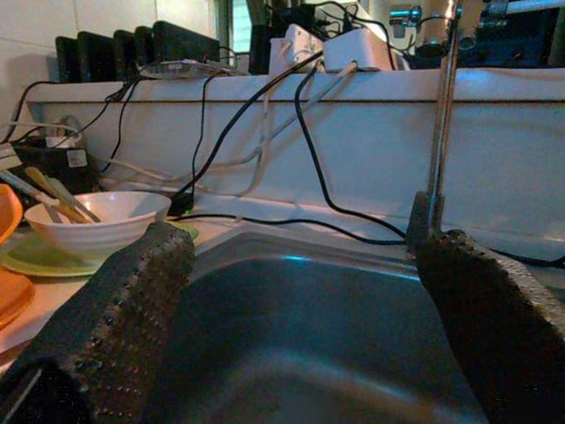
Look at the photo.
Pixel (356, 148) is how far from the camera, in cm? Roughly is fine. 49 centimeters
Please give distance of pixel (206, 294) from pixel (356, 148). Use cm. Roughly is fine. 28 centimeters
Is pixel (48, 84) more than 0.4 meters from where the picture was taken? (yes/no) yes
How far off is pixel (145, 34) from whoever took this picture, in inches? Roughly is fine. 28 inches
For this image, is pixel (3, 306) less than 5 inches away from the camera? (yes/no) no
